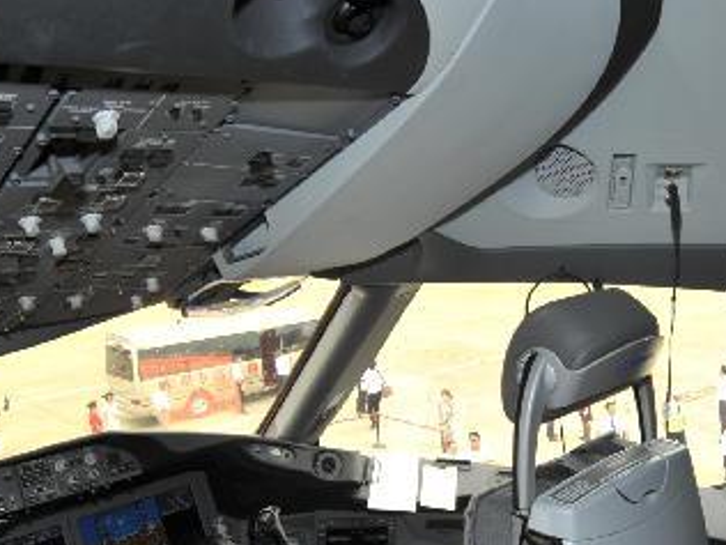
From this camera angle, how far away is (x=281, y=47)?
156 cm

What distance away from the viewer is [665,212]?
2414 mm

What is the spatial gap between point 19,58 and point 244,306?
207 centimetres

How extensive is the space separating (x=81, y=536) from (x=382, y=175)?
1.78 metres

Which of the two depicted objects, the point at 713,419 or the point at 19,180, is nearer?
the point at 19,180

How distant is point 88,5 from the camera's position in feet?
4.11

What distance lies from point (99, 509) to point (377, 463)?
3.36ft

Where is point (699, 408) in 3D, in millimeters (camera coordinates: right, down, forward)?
(1153, 470, 2804)

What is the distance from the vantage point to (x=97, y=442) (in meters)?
3.10

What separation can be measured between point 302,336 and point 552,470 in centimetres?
264

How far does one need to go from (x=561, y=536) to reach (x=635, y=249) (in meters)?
1.43

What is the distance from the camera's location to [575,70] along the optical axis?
1961mm

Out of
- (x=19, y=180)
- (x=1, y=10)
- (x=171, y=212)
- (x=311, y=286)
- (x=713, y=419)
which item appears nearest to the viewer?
(x=1, y=10)

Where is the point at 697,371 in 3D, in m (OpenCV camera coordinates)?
(1.10, 0.33, 2.71)

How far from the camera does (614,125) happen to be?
7.37 ft

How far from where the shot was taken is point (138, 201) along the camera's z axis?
7.06 ft

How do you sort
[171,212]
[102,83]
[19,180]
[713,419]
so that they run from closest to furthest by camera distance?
[102,83] → [19,180] → [171,212] → [713,419]

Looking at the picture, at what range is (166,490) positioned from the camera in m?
3.26

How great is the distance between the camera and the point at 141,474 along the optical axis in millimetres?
3163

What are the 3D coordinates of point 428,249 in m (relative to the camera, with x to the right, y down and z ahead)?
(0.24, -0.06, 3.06)

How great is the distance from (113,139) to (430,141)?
708mm

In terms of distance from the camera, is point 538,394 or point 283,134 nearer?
point 538,394

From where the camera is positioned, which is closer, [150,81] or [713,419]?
[150,81]
